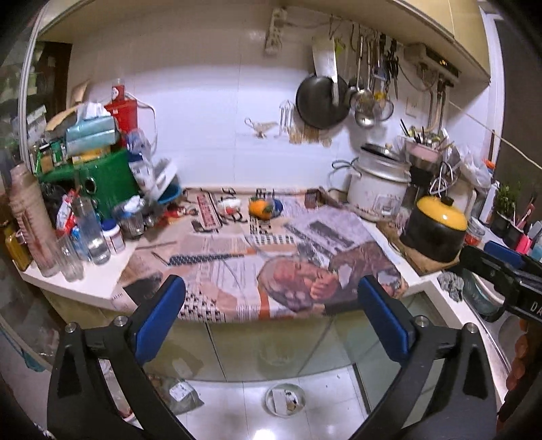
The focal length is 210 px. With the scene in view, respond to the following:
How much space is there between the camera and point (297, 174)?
880mm

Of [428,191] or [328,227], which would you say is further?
[428,191]

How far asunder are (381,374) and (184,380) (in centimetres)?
94.3

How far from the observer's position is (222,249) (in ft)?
1.842

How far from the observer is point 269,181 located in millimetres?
879

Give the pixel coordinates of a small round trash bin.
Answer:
[285, 400]

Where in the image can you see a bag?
(181, 396)

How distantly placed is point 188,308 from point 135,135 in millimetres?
600

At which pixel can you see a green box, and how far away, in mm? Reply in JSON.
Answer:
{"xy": [101, 182], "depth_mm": 463}

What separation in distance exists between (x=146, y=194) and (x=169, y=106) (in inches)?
13.91

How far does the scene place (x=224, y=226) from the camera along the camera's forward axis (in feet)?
2.164

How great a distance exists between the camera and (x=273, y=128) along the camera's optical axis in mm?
767

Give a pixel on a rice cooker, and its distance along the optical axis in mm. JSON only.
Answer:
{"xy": [378, 189], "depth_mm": 692}

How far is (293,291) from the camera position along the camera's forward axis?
45.6 centimetres

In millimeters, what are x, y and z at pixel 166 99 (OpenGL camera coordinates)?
(-408, 461, -634)

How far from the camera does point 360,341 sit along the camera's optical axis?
66.6 centimetres

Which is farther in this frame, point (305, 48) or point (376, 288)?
point (305, 48)

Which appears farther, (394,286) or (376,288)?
(394,286)

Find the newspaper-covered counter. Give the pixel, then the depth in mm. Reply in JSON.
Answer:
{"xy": [236, 264], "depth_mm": 517}

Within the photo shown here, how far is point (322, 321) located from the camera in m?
0.500

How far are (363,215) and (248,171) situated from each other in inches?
19.58

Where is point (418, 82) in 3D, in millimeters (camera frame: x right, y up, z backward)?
(725, 670, -667)
